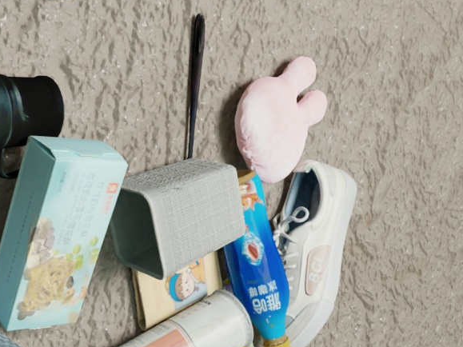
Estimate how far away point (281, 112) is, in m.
0.83
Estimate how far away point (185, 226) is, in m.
0.70
